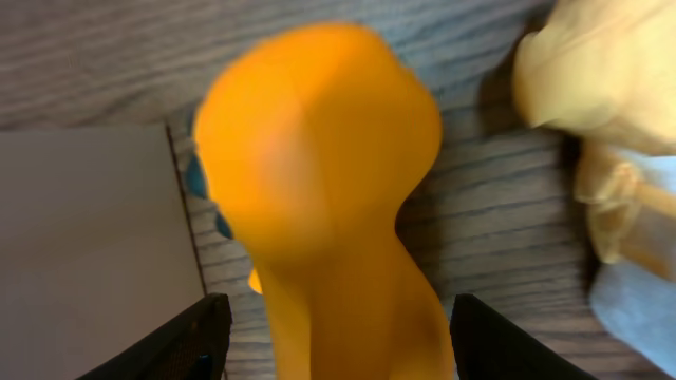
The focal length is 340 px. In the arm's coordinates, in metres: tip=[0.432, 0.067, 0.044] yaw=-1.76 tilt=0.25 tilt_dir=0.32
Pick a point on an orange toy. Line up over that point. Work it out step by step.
Orange toy: at (318, 133)
Where the gripper would land: (334, 314)
Gap right in the picture ≈ -0.003 m
Gap up in the picture ≈ 0.050 m
Picture right, in the arm's axes = (cos(yaw), sin(yaw)) = (cos(-1.76), sin(-1.76)) = (-0.188, -0.982)
Picture up, in the arm's axes = (-sin(yaw), cos(yaw)) = (0.982, -0.188)
Move = gap right × picture right + gap up × picture up = -0.003 × (-0.188, -0.982) + 0.050 × (0.982, -0.188) = (0.050, -0.006) m
Goal = tip + move = (0.432, 0.067) + (0.050, -0.006) = (0.482, 0.061) m
Distance to move = √(0.050² + (-0.006)²) = 0.050 m
Already lined up (within 0.02 m)? 0.050 ≥ 0.02, so no
